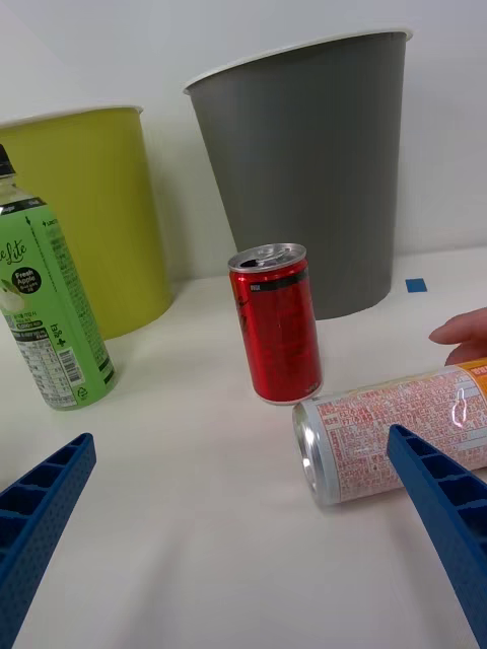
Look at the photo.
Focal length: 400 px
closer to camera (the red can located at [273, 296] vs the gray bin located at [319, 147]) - the red can
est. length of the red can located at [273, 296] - 4.4 inches
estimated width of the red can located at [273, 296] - 2.0 inches
